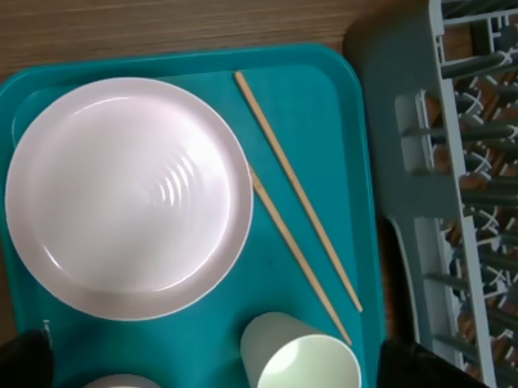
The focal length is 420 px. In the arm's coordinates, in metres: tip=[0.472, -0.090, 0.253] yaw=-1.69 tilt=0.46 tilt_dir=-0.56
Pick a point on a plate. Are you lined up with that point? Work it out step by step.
Plate: pixel (129, 194)
Where the gripper would land: (151, 232)
Offset right in the image: about -0.018 m
Offset up in the image: about 0.030 m
Image right, in the arm's axes = (cos(yaw), sin(yaw)) = (cos(-1.69), sin(-1.69)) = (-0.119, -0.993)
Image up, in the arm's axes = (-sin(yaw), cos(yaw)) = (0.993, -0.119)
Move = offset right * image right + offset up * image up = -0.018 * (-0.119, -0.993) + 0.030 * (0.993, -0.119) = (0.032, 0.014) m
Goal = tip + move = (0.472, -0.090) + (0.032, 0.014) = (0.504, -0.076) m
Distance to move = sqrt(0.032^2 + 0.014^2) = 0.035 m
Lined up (within 0.02 m)? 0.035 >= 0.02, so no
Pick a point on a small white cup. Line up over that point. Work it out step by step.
Small white cup: pixel (302, 369)
Where the gripper would land: (151, 232)
Offset right in the image: about 0.112 m
Offset up in the image: about -0.102 m
Image right, in the arm's axes = (cos(yaw), sin(yaw)) = (cos(-1.69), sin(-1.69)) = (-0.119, -0.993)
Image up, in the arm's axes = (-sin(yaw), cos(yaw)) = (0.993, -0.119)
Move = offset right * image right + offset up * image up = 0.112 * (-0.119, -0.993) + (-0.102) * (0.993, -0.119) = (-0.115, -0.099) m
Goal = tip + move = (0.472, -0.090) + (-0.115, -0.099) = (0.357, -0.189) m
Distance to move = sqrt((-0.115)^2 + (-0.099)^2) = 0.152 m
Lined up to begin with (within 0.02 m)? 0.152 >= 0.02, so no
